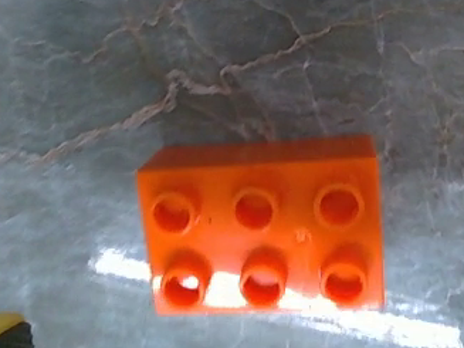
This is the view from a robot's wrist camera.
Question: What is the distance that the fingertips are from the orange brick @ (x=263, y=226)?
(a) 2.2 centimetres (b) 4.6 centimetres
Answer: (a)

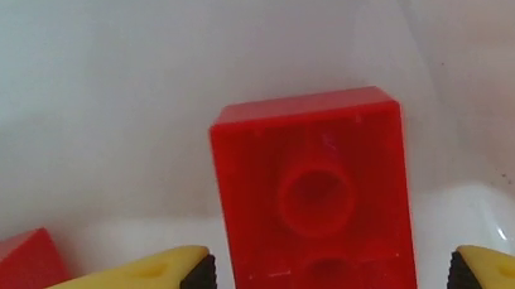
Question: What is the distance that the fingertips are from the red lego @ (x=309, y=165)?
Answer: 2.4 centimetres

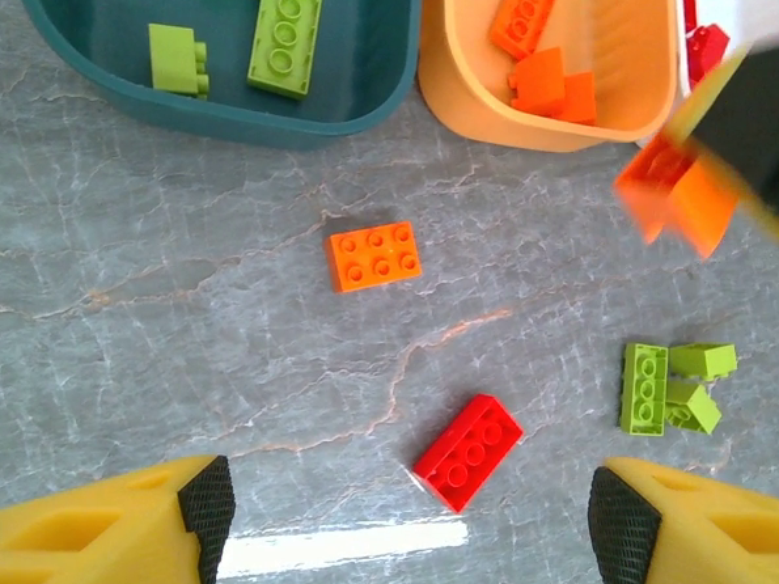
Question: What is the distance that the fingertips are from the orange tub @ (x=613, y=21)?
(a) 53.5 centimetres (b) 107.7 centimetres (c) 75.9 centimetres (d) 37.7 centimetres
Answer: (d)

